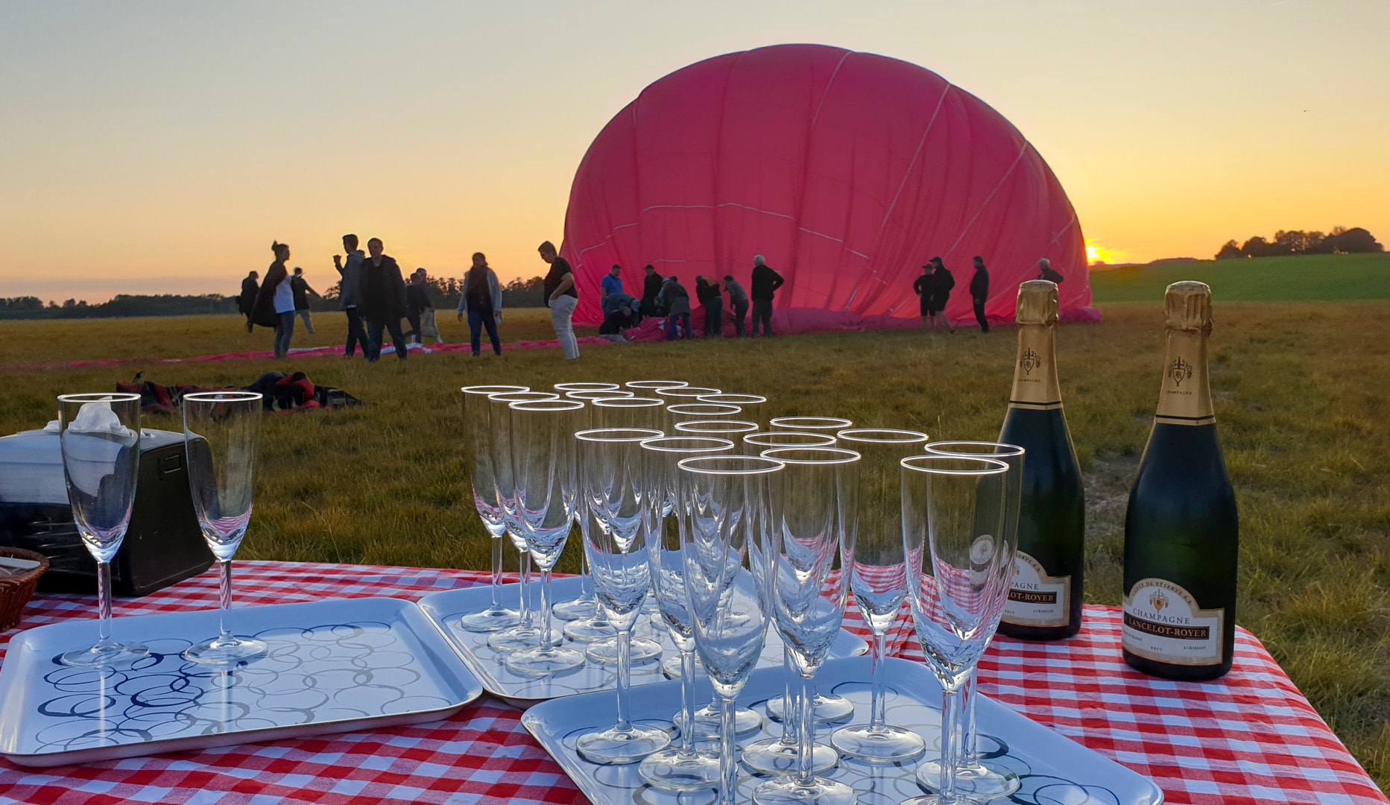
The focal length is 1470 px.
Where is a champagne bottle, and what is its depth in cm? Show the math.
Position in the image: (1182, 516)
Edge pixels: (1179, 677), (1187, 282)
Size in pixels = √((1187 - 1179)² + (677 - 282)²) = 395 px
Physical size ≈ 31.2 cm
Distance = focal length · physical size / size in pixels = 1470 · 31.2 / 395 = 116.1 cm
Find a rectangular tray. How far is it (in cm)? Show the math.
Position in the image: (578, 676)
Edge pixels: (420, 605), (862, 651)
Size in pixels = √((862 - 420)² + (651 - 605)²) = 444 px
Physical size ≈ 34.8 cm
Distance = focal length · physical size / size in pixels = 1470 · 34.8 / 444 = 115.2 cm
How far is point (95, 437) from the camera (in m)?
1.156
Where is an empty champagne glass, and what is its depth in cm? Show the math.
Position in the image: (674, 604)
Edge pixels: (668, 437), (683, 790)
Size in pixels = √((683 - 668)² + (790 - 437)²) = 353 px
Physical size ≈ 25.1 cm
Distance = focal length · physical size / size in pixels = 1470 · 25.1 / 353 = 104.5 cm
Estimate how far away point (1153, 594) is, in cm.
114.3
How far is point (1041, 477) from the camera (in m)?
1.209
